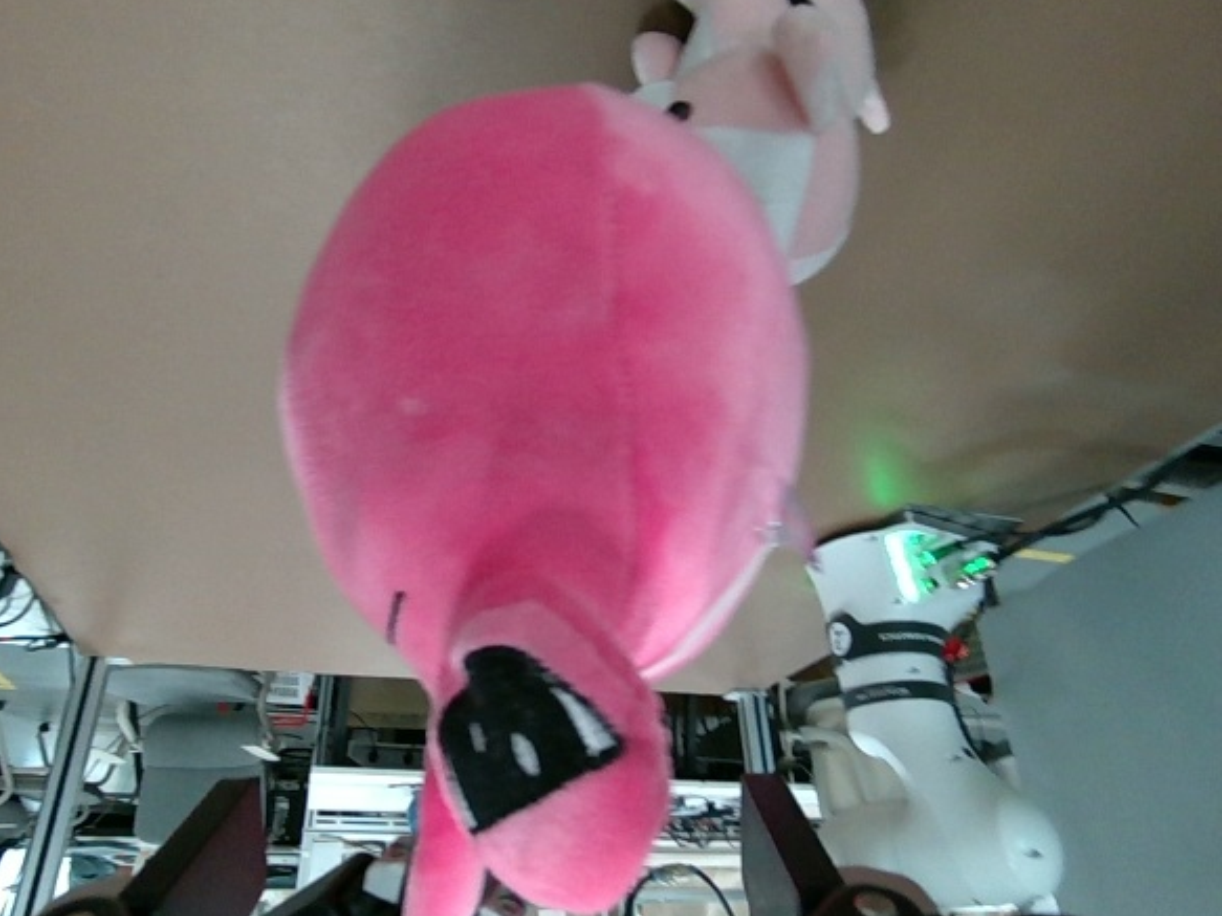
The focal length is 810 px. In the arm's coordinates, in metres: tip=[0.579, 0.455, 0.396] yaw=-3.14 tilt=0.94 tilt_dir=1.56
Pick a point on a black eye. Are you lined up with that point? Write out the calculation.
Black eye: at (516, 751)
Spot straight below the gripper: (503, 778)
Error right in the image ≈ 0.002 m
Error up in the image ≈ 0.003 m
Image right, in the arm's axes = (cos(yaw), sin(yaw)) = (cos(-3.14), sin(-3.14)) = (-1.000, -0.002)
Image up, in the arm's axes = (-sin(yaw), cos(yaw)) = (0.002, -1.000)
Move = error right × image right + error up × image up = 0.002 × (-1.000, -0.002) + 0.003 × (0.002, -1.000) = (-0.002, -0.003) m
Target = tip + move = (0.579, 0.455) + (-0.002, -0.003) = (0.577, 0.452) m
Length of the move = √((-0.002)² + (-0.003)²) = 0.004 m
Lined up (within 0.02 m)? 0.004 < 0.02, so yes
